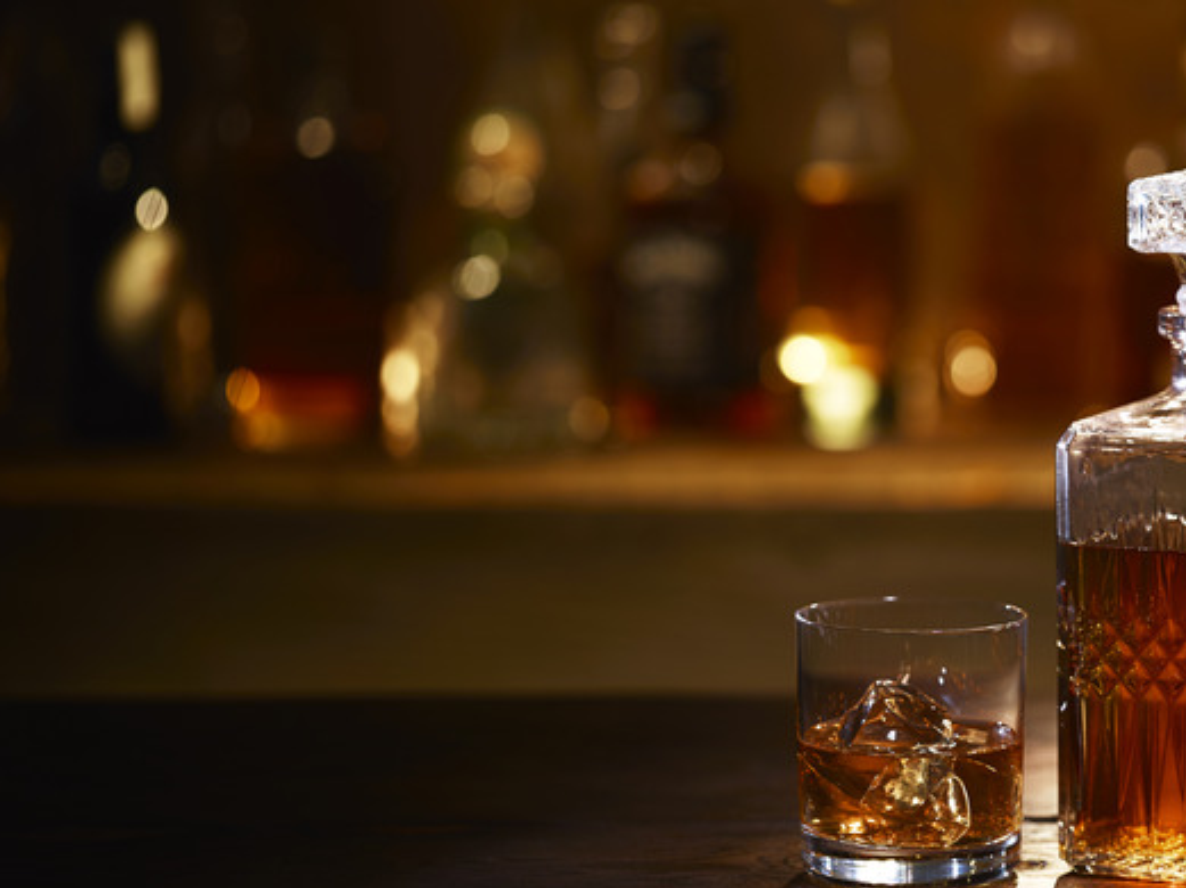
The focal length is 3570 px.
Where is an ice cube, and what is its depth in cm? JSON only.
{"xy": [895, 718], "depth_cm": 119.2}
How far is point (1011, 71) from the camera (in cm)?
211.6
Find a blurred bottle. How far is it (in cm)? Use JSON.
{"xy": [508, 274], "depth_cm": 201.0}
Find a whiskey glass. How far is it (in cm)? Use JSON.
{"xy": [911, 741], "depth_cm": 118.7}
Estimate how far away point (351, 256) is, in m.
2.04
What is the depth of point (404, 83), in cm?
216.9
